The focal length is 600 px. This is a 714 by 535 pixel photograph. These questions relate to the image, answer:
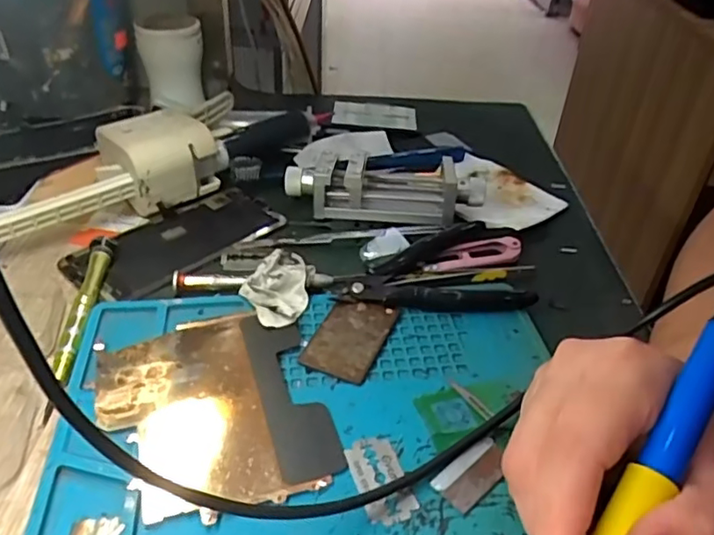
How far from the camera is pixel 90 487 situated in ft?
0.83

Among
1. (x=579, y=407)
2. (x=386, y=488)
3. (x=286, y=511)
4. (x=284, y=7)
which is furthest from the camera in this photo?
(x=284, y=7)

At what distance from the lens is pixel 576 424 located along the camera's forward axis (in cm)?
19.5

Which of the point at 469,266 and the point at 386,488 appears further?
the point at 469,266

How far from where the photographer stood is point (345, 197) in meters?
0.41

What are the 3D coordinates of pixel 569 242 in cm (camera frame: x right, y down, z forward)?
(14.9, -1.7, 41.7)

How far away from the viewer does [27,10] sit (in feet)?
1.51

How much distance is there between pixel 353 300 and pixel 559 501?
185 millimetres

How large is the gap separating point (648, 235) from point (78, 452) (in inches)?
34.20

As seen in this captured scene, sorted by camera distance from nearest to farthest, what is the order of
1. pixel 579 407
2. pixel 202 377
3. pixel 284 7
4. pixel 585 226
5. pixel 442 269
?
pixel 579 407 → pixel 202 377 → pixel 442 269 → pixel 585 226 → pixel 284 7

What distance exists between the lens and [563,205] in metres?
0.44

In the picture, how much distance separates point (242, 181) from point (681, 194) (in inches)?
27.53

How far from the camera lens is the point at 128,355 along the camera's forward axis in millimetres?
308

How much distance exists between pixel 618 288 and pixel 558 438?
0.722 ft

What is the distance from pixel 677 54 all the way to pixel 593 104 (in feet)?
0.55

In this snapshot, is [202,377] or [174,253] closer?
[202,377]

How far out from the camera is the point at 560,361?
0.740 feet

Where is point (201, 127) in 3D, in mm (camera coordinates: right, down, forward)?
(-108, -97, 419)

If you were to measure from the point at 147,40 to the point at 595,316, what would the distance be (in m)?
0.41

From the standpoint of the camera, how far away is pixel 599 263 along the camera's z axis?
1.322 ft

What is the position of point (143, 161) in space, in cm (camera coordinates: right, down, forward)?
(-13.8, -6.8, 39.1)

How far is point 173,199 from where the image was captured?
420mm

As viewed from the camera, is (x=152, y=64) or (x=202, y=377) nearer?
(x=202, y=377)
